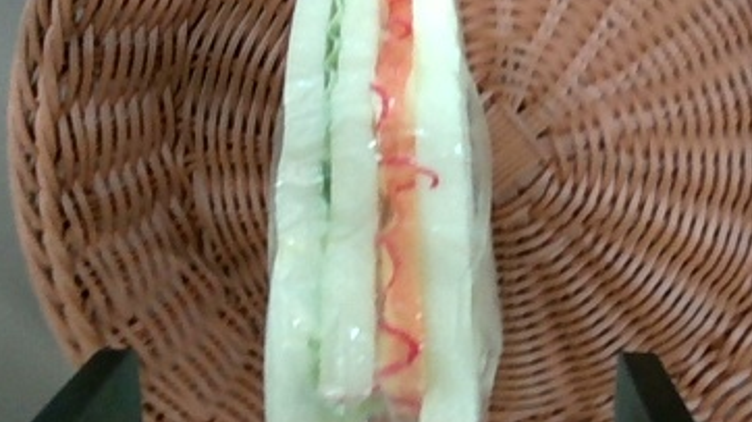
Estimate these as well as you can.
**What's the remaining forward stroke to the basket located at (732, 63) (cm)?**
11.5 cm.

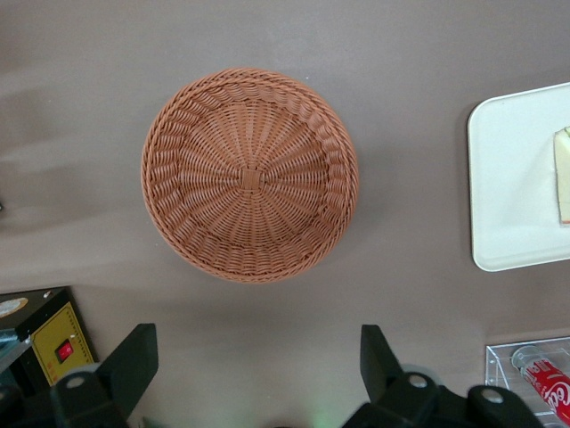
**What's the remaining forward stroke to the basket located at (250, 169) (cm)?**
34.5 cm.

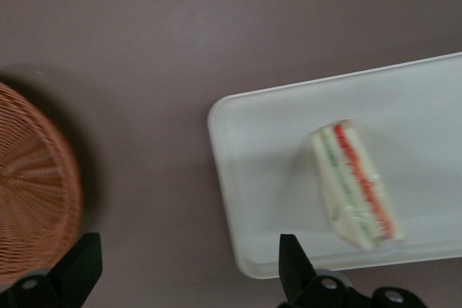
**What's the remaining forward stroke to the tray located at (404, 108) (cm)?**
20.5 cm.

